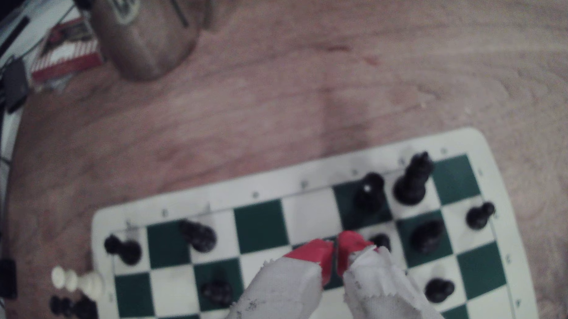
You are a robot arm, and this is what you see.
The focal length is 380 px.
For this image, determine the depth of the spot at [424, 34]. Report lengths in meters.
0.335 m
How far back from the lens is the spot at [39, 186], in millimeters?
323 mm
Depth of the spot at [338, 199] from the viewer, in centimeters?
27.2 cm
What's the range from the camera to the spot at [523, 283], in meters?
0.218 m
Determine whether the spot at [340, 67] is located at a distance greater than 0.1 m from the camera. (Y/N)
Y
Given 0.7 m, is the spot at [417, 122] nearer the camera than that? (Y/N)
Y
